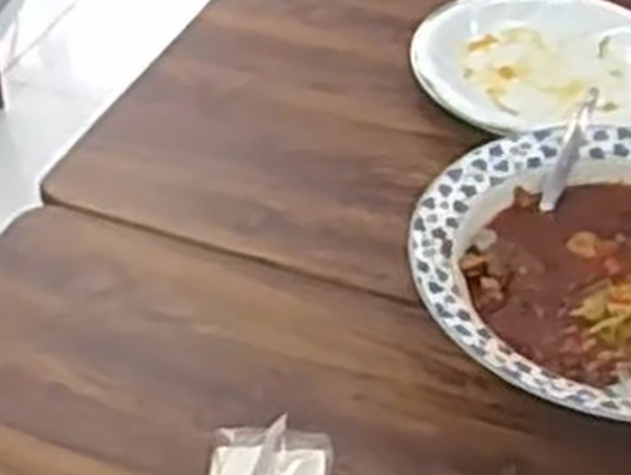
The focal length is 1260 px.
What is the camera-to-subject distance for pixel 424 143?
127.9 cm

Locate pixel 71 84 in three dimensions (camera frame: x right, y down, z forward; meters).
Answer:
(-0.490, -0.307, 2.640)

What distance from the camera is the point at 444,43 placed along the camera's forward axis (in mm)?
1382

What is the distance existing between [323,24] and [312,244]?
1.179ft

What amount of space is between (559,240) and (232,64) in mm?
454

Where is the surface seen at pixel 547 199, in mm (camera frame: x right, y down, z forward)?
(217, -36, 1162)

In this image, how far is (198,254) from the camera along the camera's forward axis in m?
1.170

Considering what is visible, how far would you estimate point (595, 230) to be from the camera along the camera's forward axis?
113.4 cm

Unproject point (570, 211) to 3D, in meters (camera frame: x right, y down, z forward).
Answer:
(0.238, -0.025, 1.163)

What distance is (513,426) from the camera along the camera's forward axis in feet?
3.354

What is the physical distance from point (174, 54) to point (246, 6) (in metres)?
0.108

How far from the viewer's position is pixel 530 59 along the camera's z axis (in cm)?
137.4

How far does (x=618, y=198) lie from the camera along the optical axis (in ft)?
3.847

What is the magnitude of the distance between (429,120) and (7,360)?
1.625 feet

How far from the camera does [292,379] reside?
1063 millimetres

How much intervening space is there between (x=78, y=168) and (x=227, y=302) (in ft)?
0.748

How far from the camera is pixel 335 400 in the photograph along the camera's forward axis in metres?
1.053

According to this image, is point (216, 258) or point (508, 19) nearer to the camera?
point (216, 258)

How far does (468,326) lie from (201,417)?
226 mm
